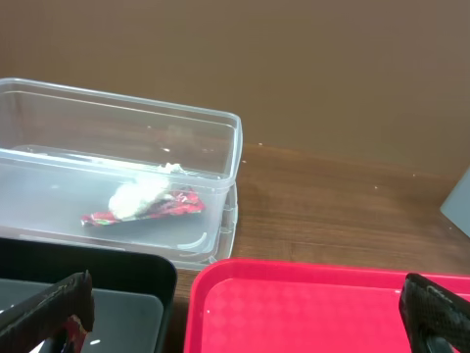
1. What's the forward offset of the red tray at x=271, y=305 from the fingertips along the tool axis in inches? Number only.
6
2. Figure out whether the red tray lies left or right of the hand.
right
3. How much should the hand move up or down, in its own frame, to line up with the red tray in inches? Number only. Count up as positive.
-7
